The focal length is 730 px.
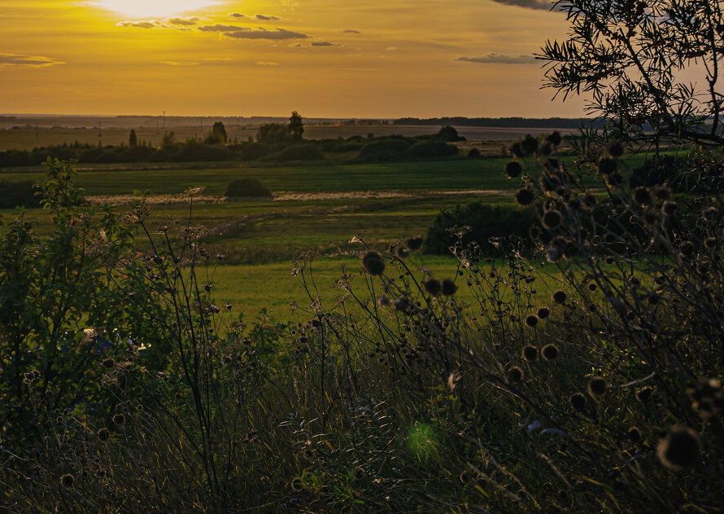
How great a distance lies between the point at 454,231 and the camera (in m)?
5.22

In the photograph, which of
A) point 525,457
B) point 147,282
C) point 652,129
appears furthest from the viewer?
point 147,282

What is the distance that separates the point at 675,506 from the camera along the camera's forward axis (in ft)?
8.71

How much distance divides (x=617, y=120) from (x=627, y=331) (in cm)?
269

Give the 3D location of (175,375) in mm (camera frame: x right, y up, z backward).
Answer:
(-1832, -1164, -7106)

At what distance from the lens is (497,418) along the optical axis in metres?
4.21

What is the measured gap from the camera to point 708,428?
108 inches

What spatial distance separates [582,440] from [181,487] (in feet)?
7.24

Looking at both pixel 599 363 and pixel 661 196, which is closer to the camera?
pixel 661 196

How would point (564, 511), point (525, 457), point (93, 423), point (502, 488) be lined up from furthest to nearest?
point (93, 423) → point (525, 457) → point (564, 511) → point (502, 488)

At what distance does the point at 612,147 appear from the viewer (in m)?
2.53

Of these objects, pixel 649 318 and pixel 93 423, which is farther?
pixel 93 423

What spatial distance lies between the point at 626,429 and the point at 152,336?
19.1ft

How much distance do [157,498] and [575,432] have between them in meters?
2.17

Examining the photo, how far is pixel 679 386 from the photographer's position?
10.2ft

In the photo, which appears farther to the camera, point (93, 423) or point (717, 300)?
point (93, 423)

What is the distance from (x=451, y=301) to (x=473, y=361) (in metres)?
1.67

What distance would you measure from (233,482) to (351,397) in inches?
33.1

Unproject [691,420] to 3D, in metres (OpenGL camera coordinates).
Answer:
(1.12, -0.55, -2.53)

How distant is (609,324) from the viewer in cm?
358

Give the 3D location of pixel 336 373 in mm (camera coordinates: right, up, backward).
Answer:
(-175, -785, -4935)

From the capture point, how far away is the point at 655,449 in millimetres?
2854

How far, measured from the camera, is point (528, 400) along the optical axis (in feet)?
8.20
